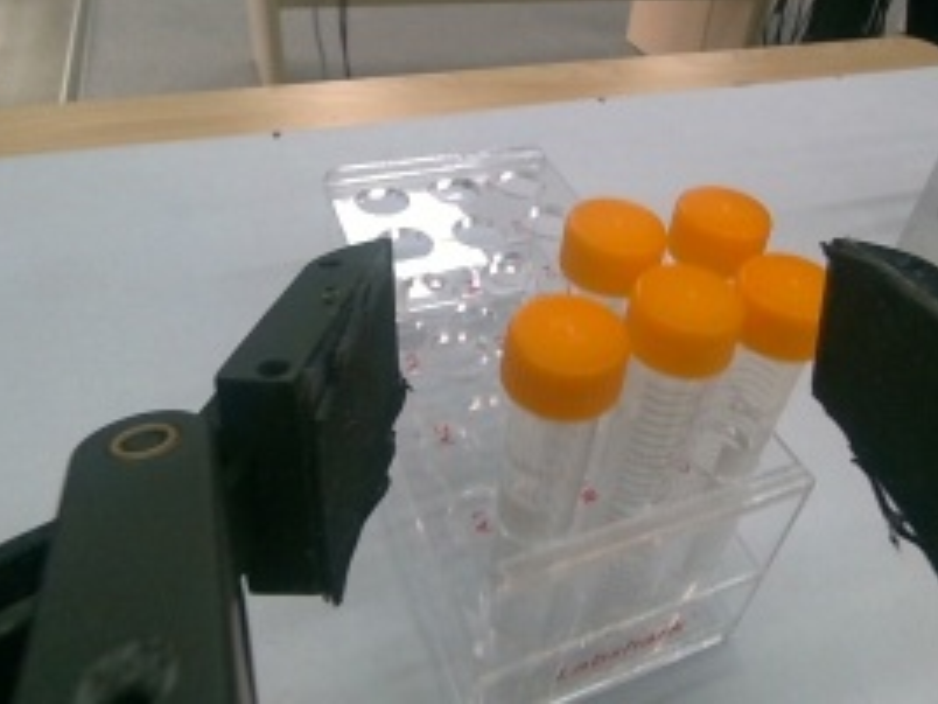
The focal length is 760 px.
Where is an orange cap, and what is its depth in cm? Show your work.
Position in the image: (565, 355)
Opposite edges: (552, 420), (576, 299)
Size in the image = sqrt((576 - 552)^2 + (420 - 299)^2) = 123 px
Real size: about 2.1 cm
Depth = focal length * real size / size in the image = 760 * 2.1 / 123 = 13.0 cm
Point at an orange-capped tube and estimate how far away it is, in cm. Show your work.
Position in the image: (719, 218)
Opposite edges: (673, 214), (766, 245)
Size in the image = sqrt((766 - 673)^2 + (245 - 214)^2) = 98 px
Real size: about 2.0 cm
Depth = focal length * real size / size in the image = 760 * 2.0 / 98 = 15.5 cm
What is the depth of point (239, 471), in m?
0.071
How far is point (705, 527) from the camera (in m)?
0.163
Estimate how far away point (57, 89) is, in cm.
182.8
